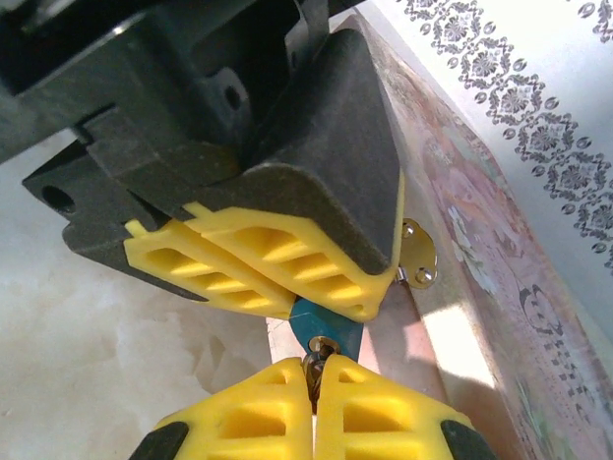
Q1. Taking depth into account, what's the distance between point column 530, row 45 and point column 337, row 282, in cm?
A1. Somewhere around 50.5 cm.

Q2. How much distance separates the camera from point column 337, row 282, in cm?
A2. I'd estimate 8.6 cm.

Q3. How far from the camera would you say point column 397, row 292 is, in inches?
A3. Around 5.1 in.

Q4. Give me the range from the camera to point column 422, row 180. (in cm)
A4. Point column 422, row 180 sits about 13.0 cm away.

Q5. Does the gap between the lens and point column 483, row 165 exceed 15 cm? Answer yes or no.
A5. yes

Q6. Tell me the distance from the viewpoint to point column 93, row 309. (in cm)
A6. Its depth is about 16.2 cm.

